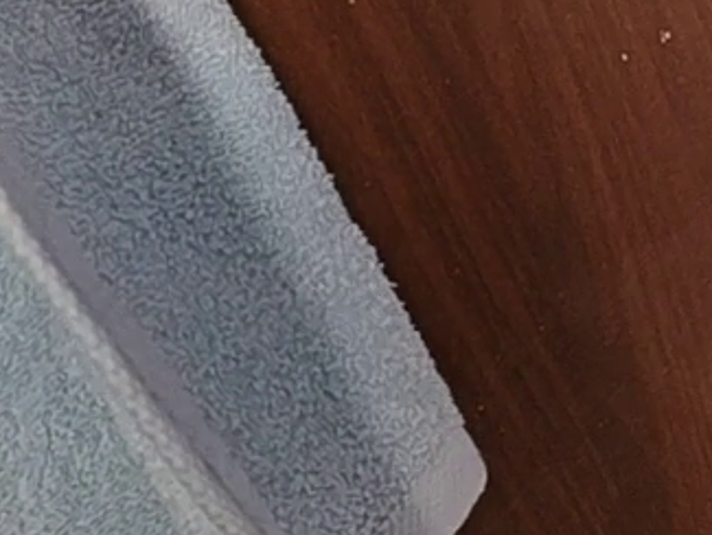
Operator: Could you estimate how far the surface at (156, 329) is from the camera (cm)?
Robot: About 17.1 centimeters
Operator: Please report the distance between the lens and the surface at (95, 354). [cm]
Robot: About 16.2 centimeters
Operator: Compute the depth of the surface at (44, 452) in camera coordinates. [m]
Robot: About 0.153 meters
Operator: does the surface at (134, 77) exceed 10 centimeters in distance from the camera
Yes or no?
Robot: Yes
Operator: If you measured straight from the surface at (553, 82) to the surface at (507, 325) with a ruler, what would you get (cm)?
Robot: About 8.7 centimeters
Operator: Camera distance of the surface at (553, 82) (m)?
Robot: About 0.246 meters
